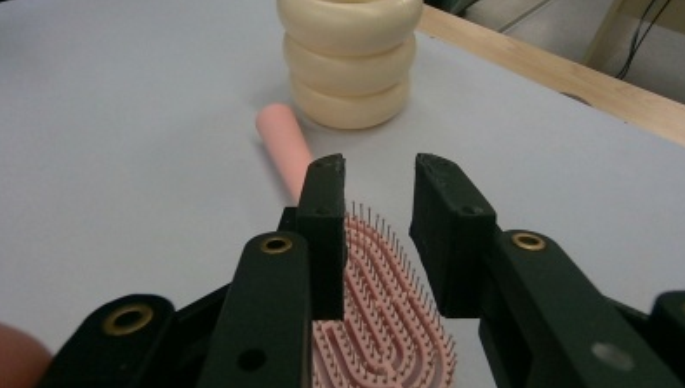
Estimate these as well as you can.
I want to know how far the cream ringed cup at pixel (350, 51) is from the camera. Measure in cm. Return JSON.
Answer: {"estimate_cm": 24.9}
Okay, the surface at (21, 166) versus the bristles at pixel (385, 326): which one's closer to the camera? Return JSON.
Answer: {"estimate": "bristles at pixel (385, 326)"}
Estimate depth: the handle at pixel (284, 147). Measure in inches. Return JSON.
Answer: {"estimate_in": 10.3}
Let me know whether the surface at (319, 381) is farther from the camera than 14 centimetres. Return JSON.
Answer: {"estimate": true}
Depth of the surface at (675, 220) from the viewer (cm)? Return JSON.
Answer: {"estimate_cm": 24.7}
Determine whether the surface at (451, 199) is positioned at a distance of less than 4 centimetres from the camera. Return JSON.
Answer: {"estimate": false}
